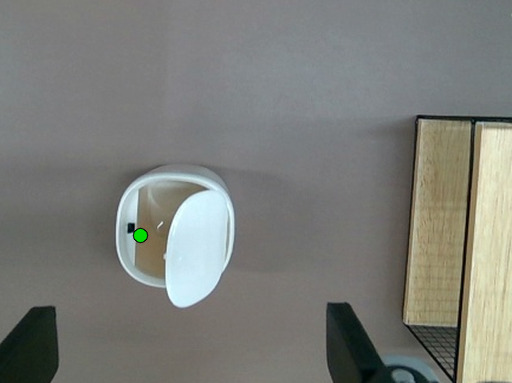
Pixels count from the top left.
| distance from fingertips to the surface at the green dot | 0.372 meters |
